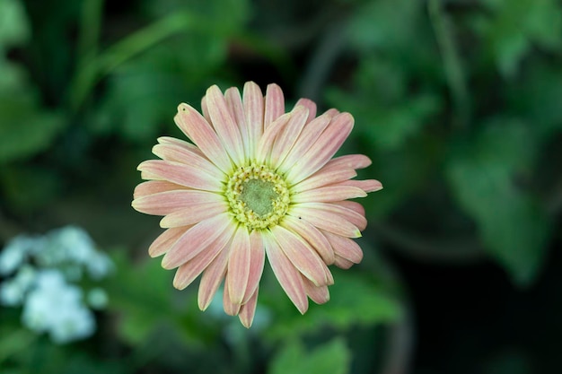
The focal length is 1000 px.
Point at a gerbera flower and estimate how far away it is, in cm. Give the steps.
Location: (256, 198)
Edge pixels: (137, 186), (364, 211)
Apparent size = √((364 - 137)² + (211 - 186)²) = 228 px
Actual size ≈ 7.3 cm
Depth = focal length × actual size / apparent size = 1000 × 7.3 / 228 = 32.0 cm
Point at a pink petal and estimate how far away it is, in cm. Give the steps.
Location: (173, 201)
Edge pixels: (132, 205), (219, 195)
Apparent size = √((219 - 132)² + (205 - 195)²) = 88 px
Actual size ≈ 2.7 cm
Depth = focal length × actual size / apparent size = 1000 × 2.7 / 88 = 30.7 cm
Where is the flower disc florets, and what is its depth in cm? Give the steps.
Location: (257, 196)
Edge pixels: (238, 169), (276, 223)
Apparent size = √((276 - 238)² + (223 - 169)²) = 66 px
Actual size ≈ 2.3 cm
Depth = focal length × actual size / apparent size = 1000 × 2.3 / 66 = 34.8 cm
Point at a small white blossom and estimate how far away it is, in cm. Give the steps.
Location: (57, 308)
Edge pixels: (35, 286), (84, 336)
Apparent size = √((84 - 35)² + (336 - 286)²) = 70 px
Actual size ≈ 3.1 cm
Depth = focal length × actual size / apparent size = 1000 × 3.1 / 70 = 44.3 cm
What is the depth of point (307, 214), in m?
0.33
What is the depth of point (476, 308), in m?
0.62
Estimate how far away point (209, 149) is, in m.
0.32
